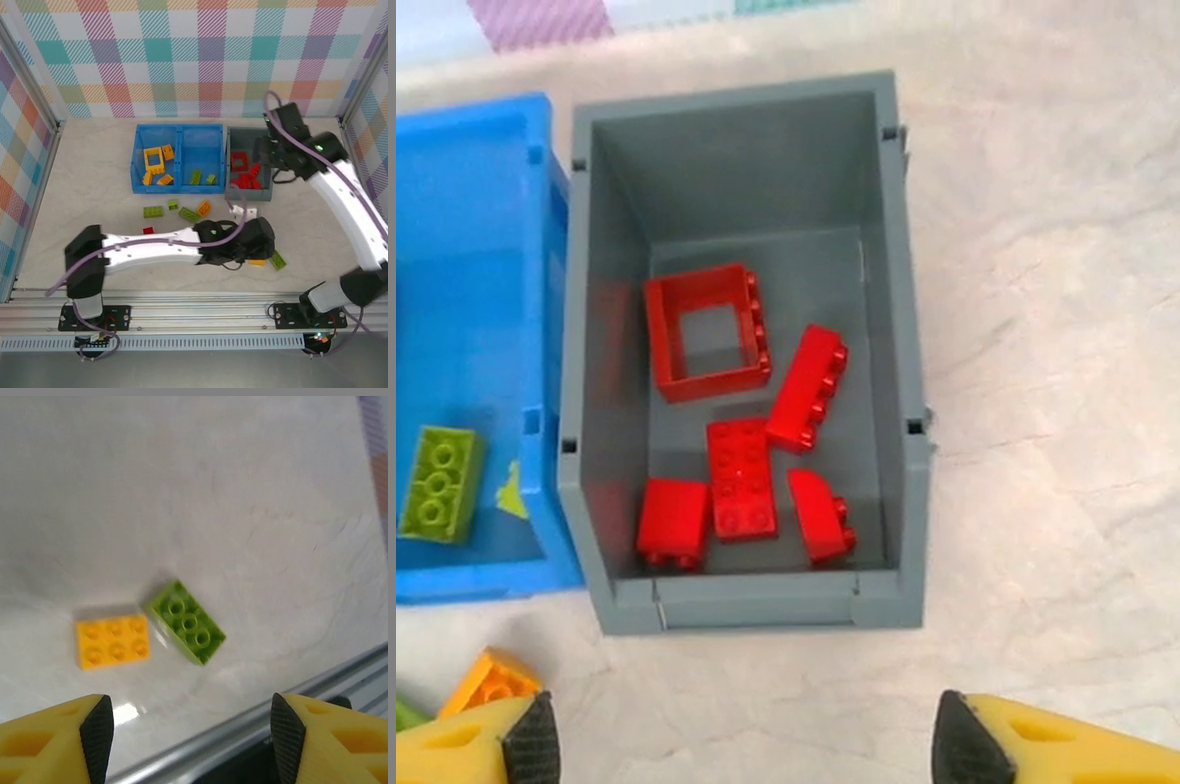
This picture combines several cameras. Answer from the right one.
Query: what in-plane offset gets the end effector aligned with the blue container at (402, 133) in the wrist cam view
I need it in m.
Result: 0.169 m left / 0.055 m up
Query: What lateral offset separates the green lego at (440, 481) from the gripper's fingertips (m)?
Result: 0.169 m left
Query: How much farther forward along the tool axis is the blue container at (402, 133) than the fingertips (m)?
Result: roughly 0.334 m
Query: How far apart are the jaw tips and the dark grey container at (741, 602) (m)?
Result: roughly 0.250 m
